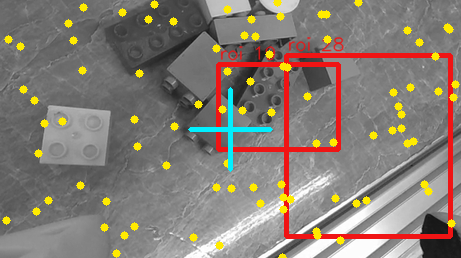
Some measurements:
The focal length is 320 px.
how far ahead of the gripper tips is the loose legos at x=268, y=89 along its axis 0.160 meters.
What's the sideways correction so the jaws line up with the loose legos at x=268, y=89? 0.005 meters to the right.
